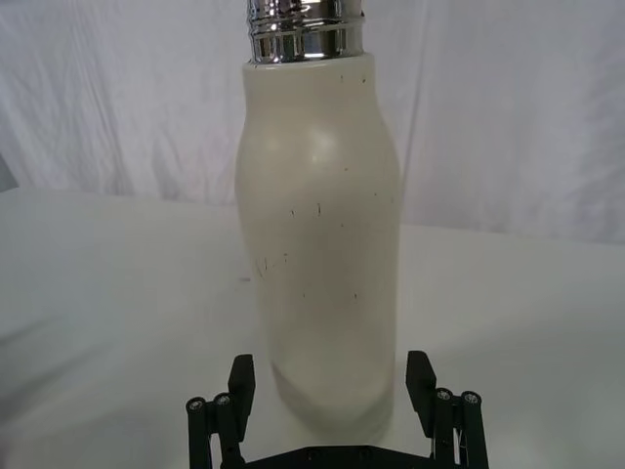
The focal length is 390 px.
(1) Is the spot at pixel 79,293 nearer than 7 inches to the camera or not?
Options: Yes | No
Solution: No
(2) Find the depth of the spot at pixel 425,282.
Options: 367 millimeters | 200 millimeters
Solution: 367 millimeters
